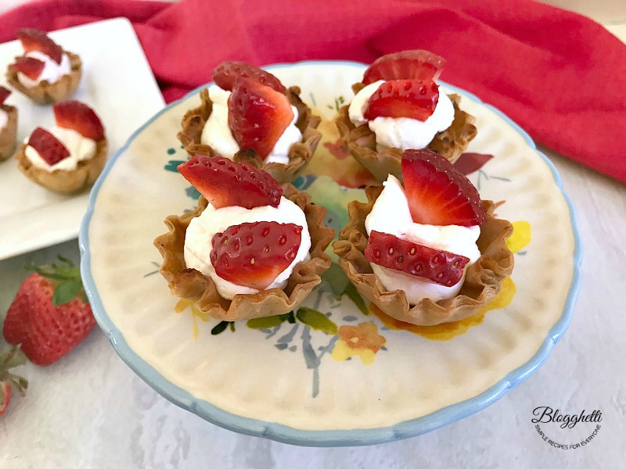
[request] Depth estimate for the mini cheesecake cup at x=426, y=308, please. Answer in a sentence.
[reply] I'd say 190 millimeters.
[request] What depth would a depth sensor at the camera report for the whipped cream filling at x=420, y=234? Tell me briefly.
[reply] Around 197 millimeters.
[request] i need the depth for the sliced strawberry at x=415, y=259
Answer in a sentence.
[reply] It's 185 millimeters away.
